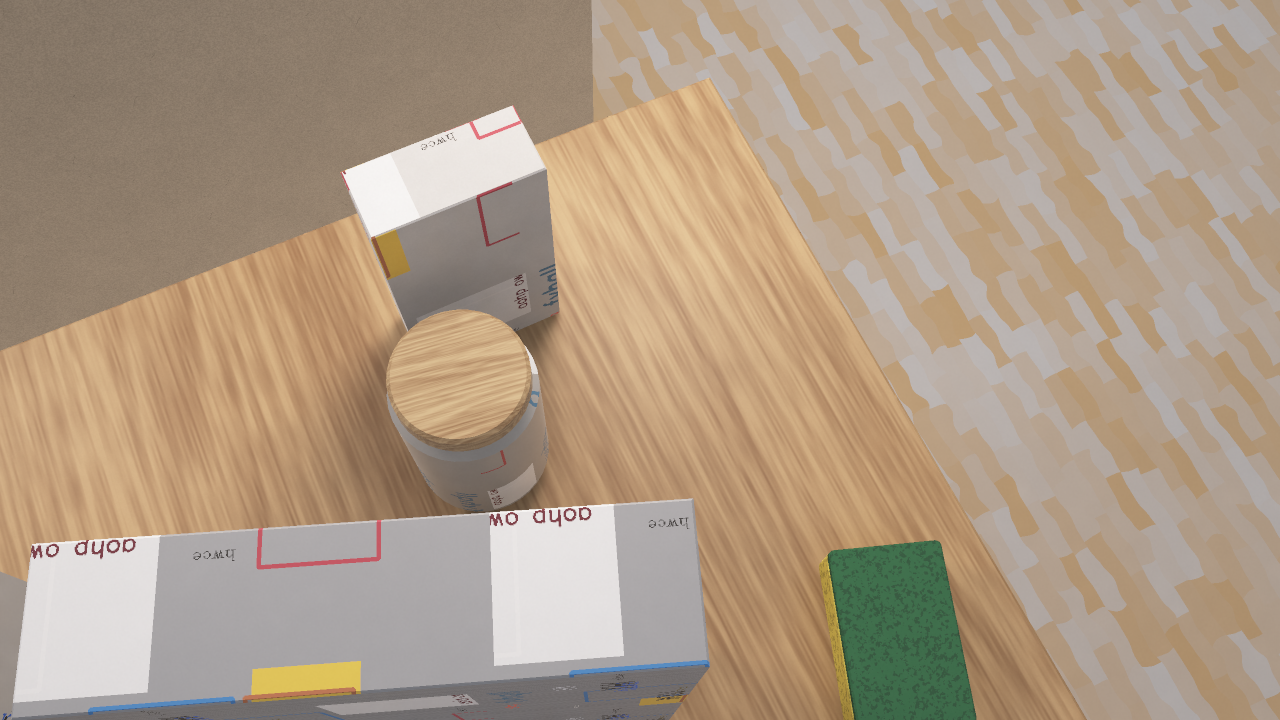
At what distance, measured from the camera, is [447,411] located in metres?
0.518

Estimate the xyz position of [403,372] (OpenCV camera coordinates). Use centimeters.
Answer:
(-11.0, 0.6, 52.4)

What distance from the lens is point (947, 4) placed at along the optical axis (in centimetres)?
152.6

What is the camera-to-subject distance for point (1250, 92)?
148.8 centimetres

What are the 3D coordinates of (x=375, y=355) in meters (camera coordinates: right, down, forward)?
(-0.155, -0.003, 0.659)

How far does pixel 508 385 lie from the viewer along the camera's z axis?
20.62 inches

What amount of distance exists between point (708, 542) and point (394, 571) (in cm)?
30.3

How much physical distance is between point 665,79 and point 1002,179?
45.0cm

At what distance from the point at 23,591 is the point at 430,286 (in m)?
0.225

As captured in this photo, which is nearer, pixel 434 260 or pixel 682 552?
pixel 682 552

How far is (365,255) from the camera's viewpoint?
2.240ft

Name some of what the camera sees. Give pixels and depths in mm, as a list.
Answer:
- box (462, 223): 528 mm

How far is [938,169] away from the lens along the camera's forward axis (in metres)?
1.430

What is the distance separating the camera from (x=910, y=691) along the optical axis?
566mm

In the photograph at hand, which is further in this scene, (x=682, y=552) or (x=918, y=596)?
(x=918, y=596)

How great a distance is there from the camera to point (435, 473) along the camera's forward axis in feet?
1.844

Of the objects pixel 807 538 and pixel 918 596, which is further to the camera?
pixel 807 538

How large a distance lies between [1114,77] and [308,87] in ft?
3.550
